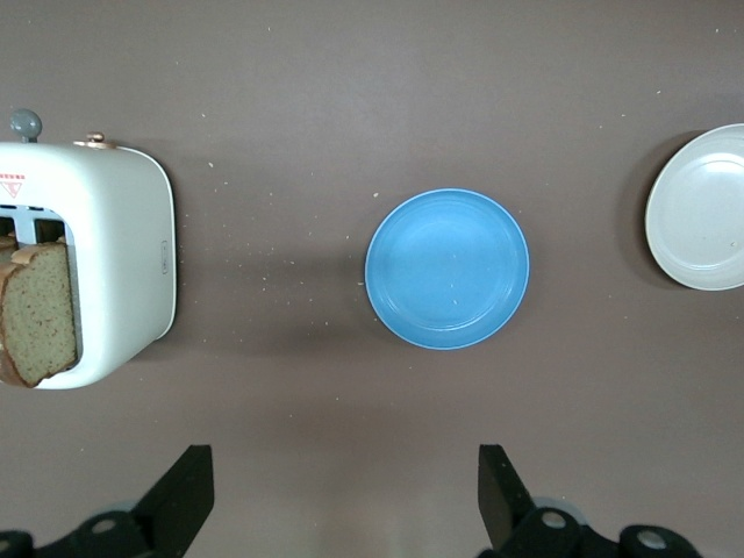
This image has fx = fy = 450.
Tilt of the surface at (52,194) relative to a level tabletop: 2 degrees
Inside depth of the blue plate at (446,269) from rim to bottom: 0.6 in
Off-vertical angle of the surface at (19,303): 1 degree
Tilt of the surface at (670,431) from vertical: 90 degrees
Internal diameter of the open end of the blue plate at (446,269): 7.4 in
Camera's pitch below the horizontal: 76 degrees
